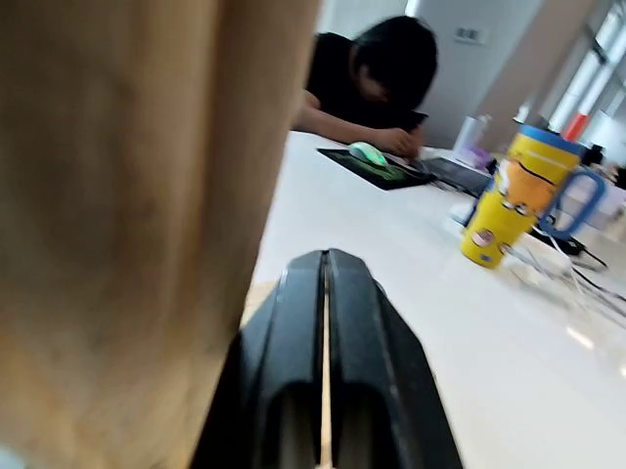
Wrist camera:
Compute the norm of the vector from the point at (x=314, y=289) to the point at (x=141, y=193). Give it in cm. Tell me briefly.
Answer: They're about 4.4 centimeters apart.
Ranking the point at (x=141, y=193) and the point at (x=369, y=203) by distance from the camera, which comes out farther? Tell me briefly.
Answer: Looks like the point at (x=369, y=203).
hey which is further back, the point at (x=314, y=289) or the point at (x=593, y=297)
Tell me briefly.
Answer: It's the point at (x=593, y=297).
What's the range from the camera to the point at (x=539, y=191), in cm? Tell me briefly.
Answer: I'd estimate 41.2 centimeters.
